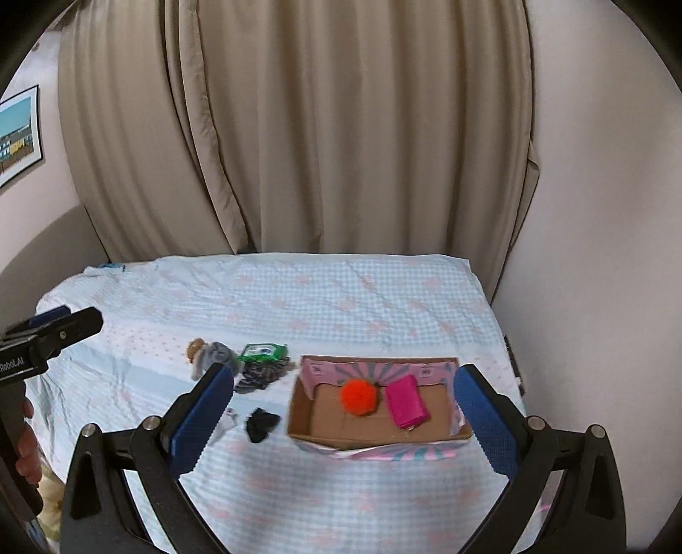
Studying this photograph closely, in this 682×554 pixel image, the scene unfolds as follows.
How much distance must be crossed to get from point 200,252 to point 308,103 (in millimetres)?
744

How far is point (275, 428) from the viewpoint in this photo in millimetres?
467

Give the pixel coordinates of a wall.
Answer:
(605, 255)

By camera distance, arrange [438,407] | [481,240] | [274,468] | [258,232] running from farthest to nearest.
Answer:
[258,232] > [481,240] > [438,407] > [274,468]

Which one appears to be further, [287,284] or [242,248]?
[242,248]

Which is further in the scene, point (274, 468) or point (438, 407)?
point (438, 407)

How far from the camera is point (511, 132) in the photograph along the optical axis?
0.595m

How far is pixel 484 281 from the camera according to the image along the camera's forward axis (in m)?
0.941

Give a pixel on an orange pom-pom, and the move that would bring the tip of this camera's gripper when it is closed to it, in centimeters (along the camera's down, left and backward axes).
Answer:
(359, 396), offset (16.7, -3.5, -33.2)

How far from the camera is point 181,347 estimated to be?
0.631 meters

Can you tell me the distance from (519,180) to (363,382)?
2.576ft

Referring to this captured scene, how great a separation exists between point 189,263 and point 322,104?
30.69 inches

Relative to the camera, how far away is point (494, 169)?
69.3 cm

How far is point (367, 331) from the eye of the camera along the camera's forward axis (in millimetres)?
649

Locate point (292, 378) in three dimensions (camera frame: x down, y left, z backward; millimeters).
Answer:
(203, 108, -562)

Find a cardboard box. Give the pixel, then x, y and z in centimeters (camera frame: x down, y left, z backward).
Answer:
(307, 420), at (25.4, 6.4, -45.7)

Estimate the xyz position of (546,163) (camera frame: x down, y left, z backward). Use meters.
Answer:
(-0.376, -0.617, -0.532)

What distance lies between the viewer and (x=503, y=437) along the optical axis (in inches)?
2.54

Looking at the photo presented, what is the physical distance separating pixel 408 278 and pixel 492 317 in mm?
276

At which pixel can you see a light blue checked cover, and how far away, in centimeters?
(332, 306), 71.6 centimeters

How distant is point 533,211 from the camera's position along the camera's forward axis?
2.135 ft

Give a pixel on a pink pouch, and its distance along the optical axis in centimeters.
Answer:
(406,401), 44.8 centimeters
